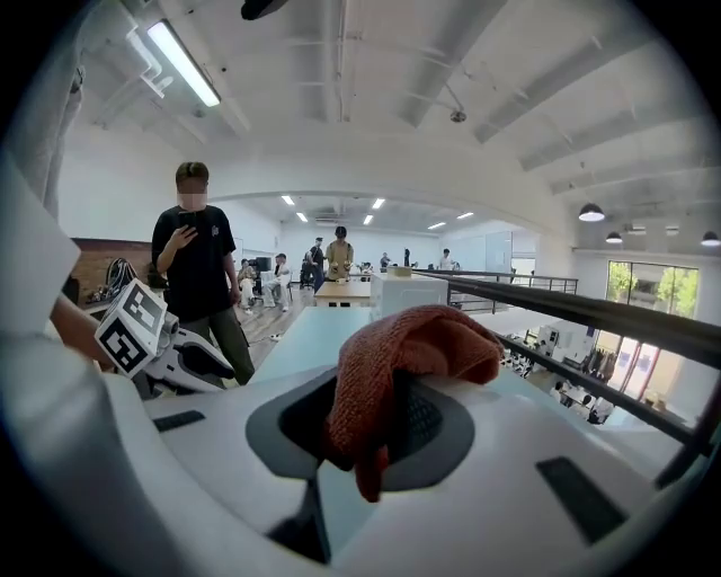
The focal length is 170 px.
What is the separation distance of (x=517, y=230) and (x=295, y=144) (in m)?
5.928

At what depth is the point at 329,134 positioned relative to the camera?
227.6 centimetres

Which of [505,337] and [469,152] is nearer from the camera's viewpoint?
[505,337]

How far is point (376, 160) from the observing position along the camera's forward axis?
8.010 feet

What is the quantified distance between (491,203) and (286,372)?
406.6 cm

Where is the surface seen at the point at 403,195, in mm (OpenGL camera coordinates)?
(662, 1430, -2592)

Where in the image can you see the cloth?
[407,347]

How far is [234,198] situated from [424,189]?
130.71 inches

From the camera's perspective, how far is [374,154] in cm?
242.0

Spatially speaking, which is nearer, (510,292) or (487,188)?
(510,292)

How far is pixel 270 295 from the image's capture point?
3987 millimetres

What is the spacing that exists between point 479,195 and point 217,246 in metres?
3.922

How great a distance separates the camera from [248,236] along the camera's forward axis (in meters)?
4.596

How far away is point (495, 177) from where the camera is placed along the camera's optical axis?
265.5 centimetres

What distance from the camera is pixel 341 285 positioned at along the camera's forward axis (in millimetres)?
2349

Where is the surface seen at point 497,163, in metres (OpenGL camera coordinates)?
(2.815, 2.494, -2.595)

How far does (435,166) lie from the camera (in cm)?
254.4
